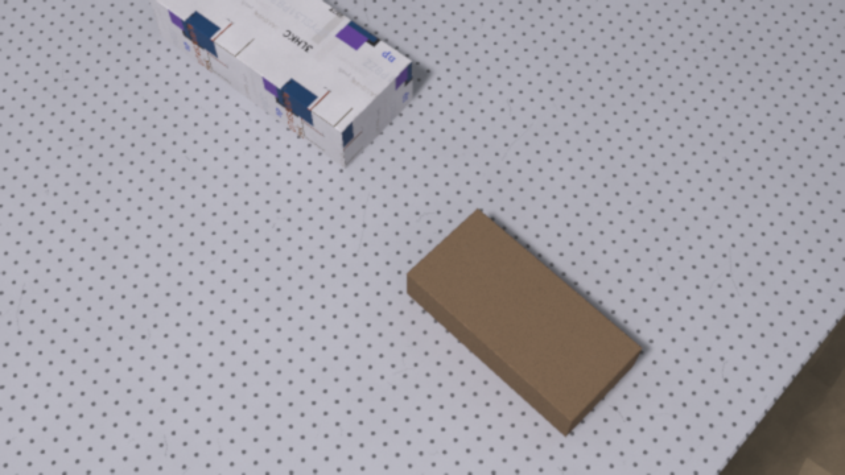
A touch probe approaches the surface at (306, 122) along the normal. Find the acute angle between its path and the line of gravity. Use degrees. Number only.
90
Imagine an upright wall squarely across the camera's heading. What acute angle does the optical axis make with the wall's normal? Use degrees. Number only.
63
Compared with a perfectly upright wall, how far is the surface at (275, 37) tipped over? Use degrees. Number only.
90
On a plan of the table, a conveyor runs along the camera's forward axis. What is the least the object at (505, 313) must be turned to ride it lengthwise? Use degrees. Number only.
46
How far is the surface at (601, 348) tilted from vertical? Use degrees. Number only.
90
